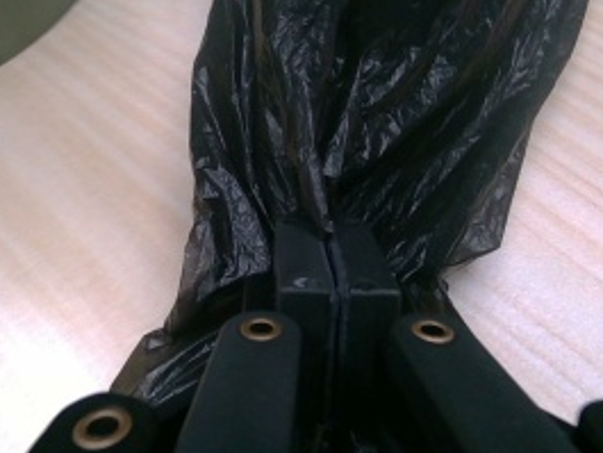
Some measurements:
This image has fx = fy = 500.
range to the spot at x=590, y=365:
12.1cm
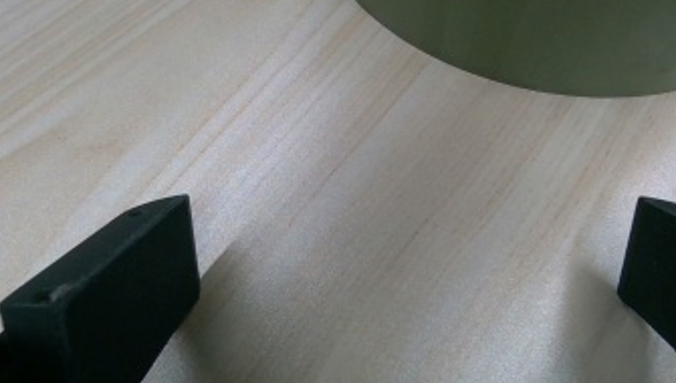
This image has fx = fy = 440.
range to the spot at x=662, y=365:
8.8cm
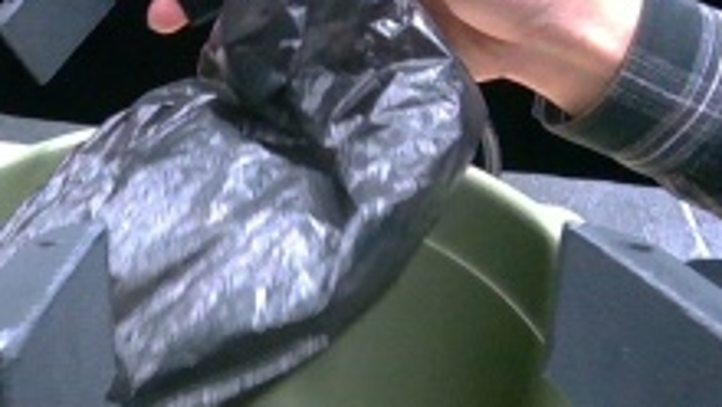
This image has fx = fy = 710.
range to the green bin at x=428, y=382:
27.8cm
